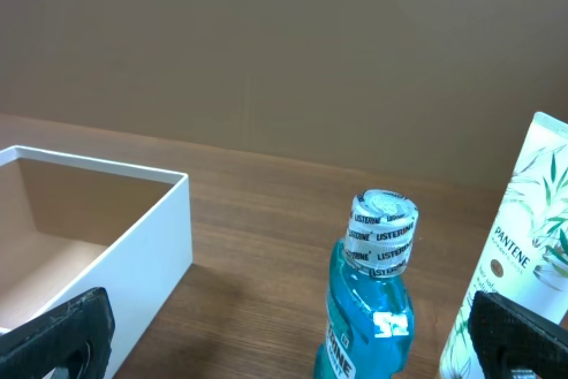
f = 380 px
Suppose this photo were printed on window glass so it reads correctly from indoors. Seen from indoors, is the blue mouthwash bottle at (368, 310) to the right or left of the white Pantene tube at (552, 224)? Answer: left
Relative to the white Pantene tube at (552, 224), which way, right or left in the camera view, is the gripper's sideways misalignment? Answer: left
Turn the image a quarter turn counterclockwise. Which of the white Pantene tube at (552, 224) or the blue mouthwash bottle at (368, 310) would then be further right? Answer: the blue mouthwash bottle
A graduated filter darkens the photo progressively toward its bottom edge. Which of the blue mouthwash bottle at (368, 310) or the white Pantene tube at (552, 224) gets darkened more? Answer: the blue mouthwash bottle
